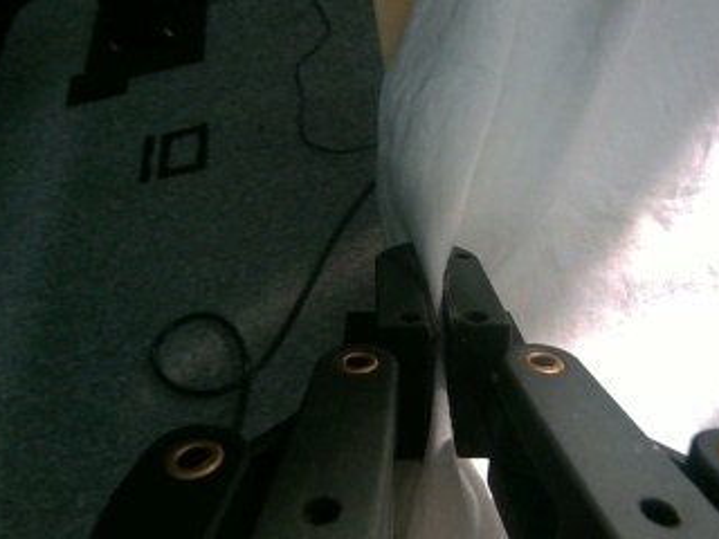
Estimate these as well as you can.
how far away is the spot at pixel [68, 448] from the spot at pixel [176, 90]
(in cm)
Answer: 78.0cm
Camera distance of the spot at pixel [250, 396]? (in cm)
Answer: 77.7cm
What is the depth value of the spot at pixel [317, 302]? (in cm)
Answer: 82.6cm
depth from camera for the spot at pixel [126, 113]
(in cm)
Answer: 113.7cm
